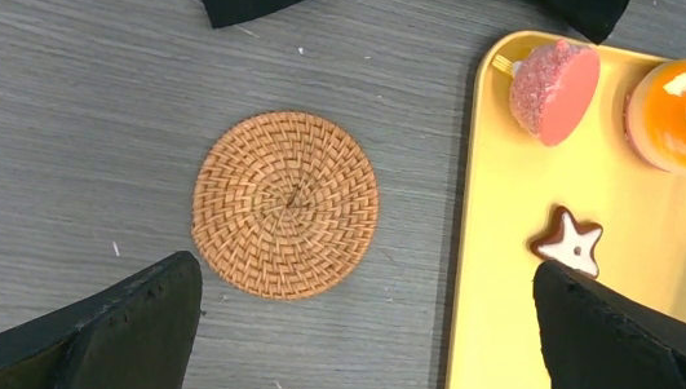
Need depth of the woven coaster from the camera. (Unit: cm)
~29.2 centimeters
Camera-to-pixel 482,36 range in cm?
~32.2 centimeters
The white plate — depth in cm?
White plate not found
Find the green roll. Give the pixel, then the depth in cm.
Not in frame
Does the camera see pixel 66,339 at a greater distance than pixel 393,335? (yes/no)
No
